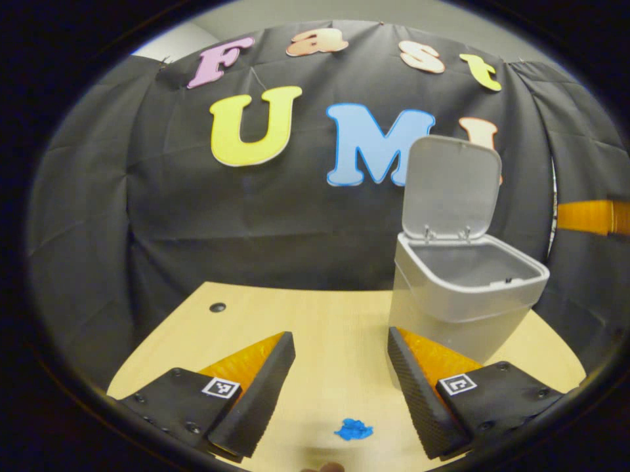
> depth of pixel (367, 315)
Estimated at 0.542 m.
> Would you say pixel (306, 391) lies more than 0.6 m from where the camera is? True or false?
false
> depth from camera for pixel (377, 288)
I'd say 0.774 m.
> Is it pixel (503, 269) or pixel (343, 126) that's farther from the camera?
Pixel (343, 126) is deeper.
> Give an estimate of the distance between pixel (367, 315) and pixel (377, 288).
That's roughly 0.253 m.
> Distance of pixel (283, 94) from the lens?
Around 0.592 m.
